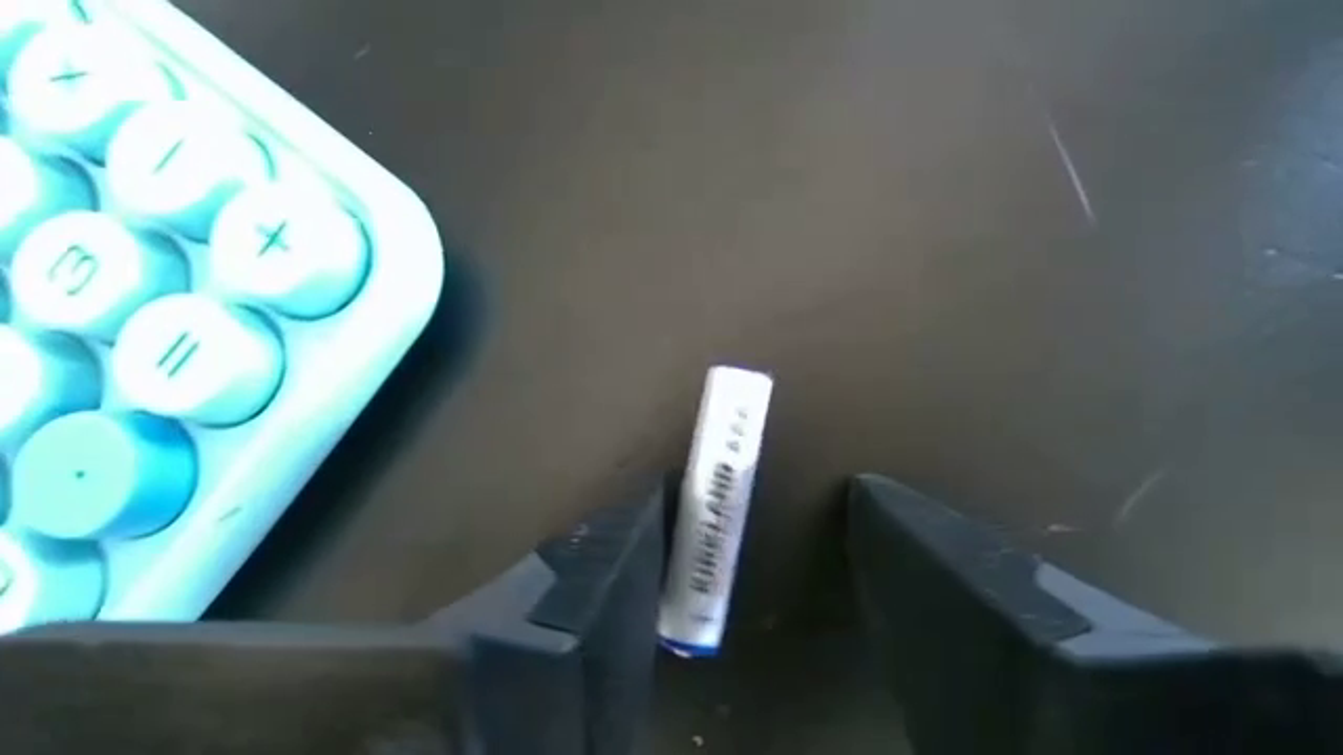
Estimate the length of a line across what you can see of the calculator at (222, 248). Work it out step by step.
True span ~ 7.7 cm
Edges: (222, 45), (222, 588)
Apparent span = 588 - 45 = 543 px
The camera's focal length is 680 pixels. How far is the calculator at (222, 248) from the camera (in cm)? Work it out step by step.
Distance = focal length * true span / apparent span = 680 * 7.7 / 543 = 9.6 cm
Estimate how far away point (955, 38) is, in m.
0.101
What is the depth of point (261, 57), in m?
0.109
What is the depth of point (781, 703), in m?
0.097
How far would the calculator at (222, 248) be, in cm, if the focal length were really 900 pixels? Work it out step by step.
Distance = focal length * true span / apparent span = 900 * 7.7 / 543 = 12.8 cm
